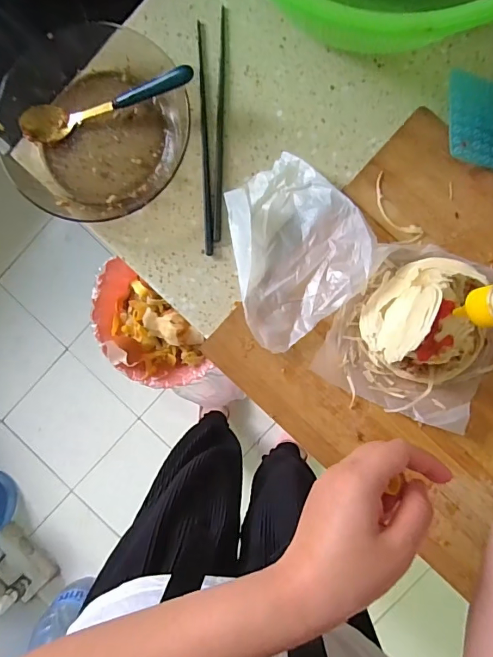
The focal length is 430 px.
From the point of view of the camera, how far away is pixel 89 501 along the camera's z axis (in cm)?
127.5

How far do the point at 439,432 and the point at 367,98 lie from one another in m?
0.340

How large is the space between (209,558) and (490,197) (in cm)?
47.9

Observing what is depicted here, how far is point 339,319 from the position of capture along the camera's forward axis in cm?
41.8

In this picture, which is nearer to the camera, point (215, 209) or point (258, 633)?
point (258, 633)

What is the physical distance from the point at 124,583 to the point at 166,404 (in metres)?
0.817

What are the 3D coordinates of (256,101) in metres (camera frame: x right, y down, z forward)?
(0.010, -0.233, 0.446)

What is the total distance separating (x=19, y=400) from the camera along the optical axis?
131.1 centimetres

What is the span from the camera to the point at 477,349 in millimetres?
395

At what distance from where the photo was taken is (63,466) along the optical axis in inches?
51.07

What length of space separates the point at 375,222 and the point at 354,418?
0.191 m

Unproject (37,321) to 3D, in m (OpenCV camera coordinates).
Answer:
(-0.629, -0.020, 1.308)

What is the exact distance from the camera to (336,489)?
0.279 metres

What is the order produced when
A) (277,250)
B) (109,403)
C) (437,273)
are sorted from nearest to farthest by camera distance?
1. (437,273)
2. (277,250)
3. (109,403)

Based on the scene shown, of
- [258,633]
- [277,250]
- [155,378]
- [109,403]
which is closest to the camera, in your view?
[258,633]

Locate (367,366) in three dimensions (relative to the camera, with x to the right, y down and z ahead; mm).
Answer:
(116, 37, 418)

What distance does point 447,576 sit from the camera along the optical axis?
411 millimetres

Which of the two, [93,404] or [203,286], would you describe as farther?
[93,404]

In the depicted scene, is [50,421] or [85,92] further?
[50,421]

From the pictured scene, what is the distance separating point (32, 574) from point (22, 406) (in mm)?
482

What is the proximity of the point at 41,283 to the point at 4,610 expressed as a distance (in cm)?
90.4

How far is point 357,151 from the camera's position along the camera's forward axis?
44.2 cm

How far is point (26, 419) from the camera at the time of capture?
130.6 cm
